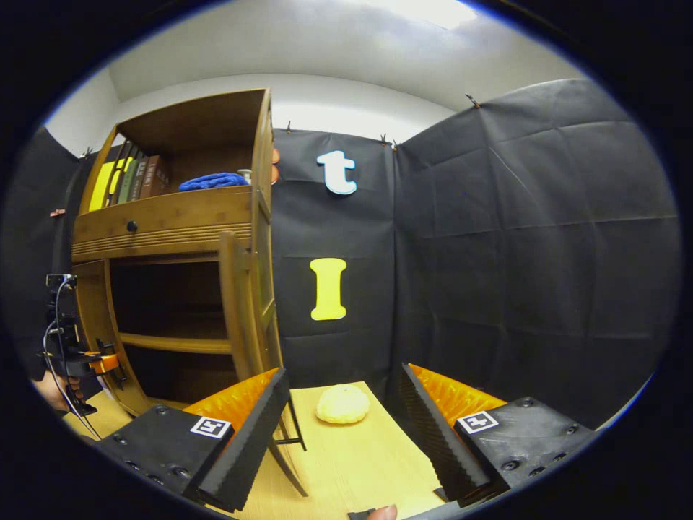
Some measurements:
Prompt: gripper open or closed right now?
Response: The gripper is open, with a wide gap between the jaws.

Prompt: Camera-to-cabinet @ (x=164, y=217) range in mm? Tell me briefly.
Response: It's 359 mm away.

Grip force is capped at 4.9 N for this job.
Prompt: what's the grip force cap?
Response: 4.9 N

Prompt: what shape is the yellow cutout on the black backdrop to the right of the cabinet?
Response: It's shaped like a capital letter I.

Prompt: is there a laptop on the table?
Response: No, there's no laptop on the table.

